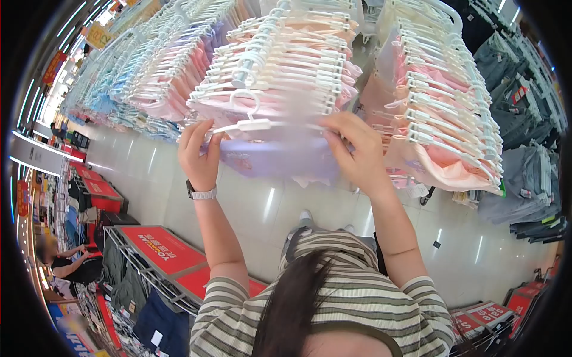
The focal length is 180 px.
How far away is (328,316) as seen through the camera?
172 mm

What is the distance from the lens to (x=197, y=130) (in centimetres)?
24.5

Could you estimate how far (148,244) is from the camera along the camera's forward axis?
3.395 ft

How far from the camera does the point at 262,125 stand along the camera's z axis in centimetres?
24.0

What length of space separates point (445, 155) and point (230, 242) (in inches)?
18.79

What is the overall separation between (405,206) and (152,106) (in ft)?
5.464

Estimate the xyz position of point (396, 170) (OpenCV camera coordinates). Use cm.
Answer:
(35.1, -1.1, 55.4)

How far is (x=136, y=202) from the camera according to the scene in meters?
1.927

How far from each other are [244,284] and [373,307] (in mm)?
259

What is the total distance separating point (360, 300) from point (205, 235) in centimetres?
30.1

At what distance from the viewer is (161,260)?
0.929 meters

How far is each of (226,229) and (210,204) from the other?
7.8 centimetres

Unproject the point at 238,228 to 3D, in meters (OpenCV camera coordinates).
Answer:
(-0.493, 0.494, 1.571)

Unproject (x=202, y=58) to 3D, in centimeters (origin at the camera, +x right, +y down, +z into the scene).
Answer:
(-26.4, -33.7, 41.0)

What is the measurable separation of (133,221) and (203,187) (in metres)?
2.751

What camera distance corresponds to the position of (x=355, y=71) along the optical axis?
11.43 inches

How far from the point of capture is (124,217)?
1.760 metres

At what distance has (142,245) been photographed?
0.983 meters
